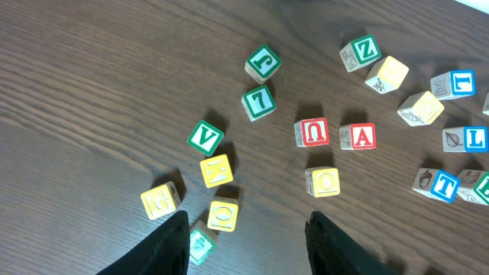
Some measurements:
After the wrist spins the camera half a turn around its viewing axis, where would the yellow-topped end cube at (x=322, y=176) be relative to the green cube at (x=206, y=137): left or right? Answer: left
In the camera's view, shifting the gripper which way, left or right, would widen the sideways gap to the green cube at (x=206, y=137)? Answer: right
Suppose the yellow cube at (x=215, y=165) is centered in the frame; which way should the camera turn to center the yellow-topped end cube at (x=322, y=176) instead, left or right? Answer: right
